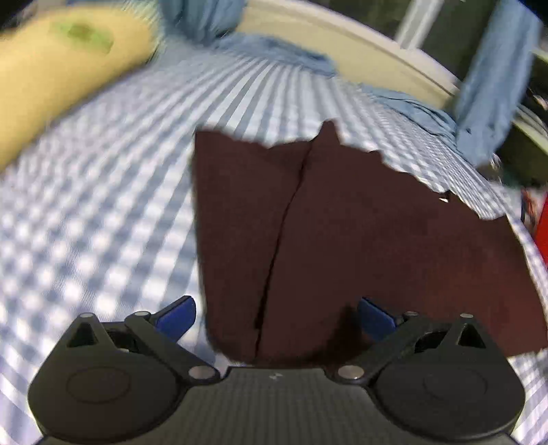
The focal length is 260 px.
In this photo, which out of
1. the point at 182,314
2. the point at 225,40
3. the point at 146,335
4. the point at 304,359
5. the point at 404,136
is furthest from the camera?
the point at 225,40

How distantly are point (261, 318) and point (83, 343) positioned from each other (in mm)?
107

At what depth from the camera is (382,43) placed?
33.86 inches

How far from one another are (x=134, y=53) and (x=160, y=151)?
14.32 inches

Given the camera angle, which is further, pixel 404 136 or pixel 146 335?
pixel 404 136

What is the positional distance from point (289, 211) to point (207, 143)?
11.6 centimetres

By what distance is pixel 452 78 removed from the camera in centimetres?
94.4

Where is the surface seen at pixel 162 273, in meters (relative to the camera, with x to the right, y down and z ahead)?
(-0.083, 0.025, 0.169)

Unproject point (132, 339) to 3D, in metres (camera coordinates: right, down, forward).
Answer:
(-0.054, 0.038, 0.078)

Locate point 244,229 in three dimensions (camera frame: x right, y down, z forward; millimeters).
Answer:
(-25, -7, 193)

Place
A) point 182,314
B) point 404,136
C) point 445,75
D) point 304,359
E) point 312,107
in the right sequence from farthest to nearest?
1. point 445,75
2. point 404,136
3. point 312,107
4. point 304,359
5. point 182,314

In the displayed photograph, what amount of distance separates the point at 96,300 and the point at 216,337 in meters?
0.087

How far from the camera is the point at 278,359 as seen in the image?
0.137 meters

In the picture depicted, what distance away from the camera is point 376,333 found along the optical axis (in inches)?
4.25

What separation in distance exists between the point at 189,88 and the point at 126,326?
0.487 meters

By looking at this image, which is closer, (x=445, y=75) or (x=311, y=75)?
(x=311, y=75)

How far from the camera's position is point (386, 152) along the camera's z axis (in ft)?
1.579

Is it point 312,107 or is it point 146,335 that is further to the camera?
point 312,107

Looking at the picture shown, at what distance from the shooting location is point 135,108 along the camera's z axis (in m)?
0.318

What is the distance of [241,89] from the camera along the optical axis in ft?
1.574

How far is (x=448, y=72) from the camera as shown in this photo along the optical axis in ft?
3.048

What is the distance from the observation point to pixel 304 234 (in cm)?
20.6
